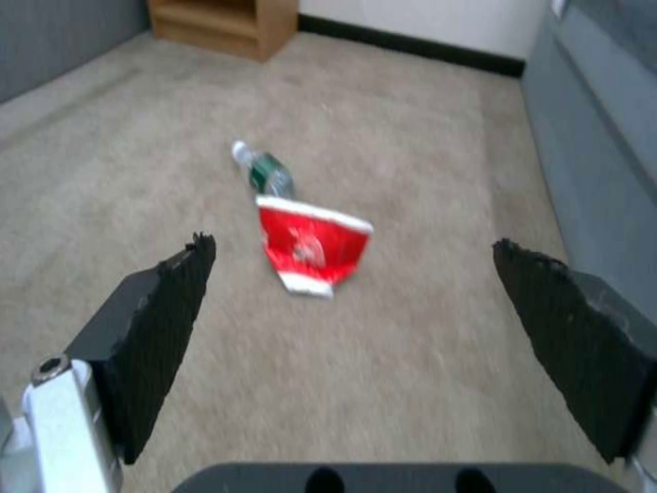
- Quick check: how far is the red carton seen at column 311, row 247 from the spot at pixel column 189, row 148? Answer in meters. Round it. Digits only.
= 0.39
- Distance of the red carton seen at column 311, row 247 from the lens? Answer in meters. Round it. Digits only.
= 0.46
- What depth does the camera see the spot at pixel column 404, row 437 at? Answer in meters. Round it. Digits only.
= 0.36
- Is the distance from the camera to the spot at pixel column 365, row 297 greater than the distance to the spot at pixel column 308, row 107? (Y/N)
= N
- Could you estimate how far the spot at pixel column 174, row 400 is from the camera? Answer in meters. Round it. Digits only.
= 0.37
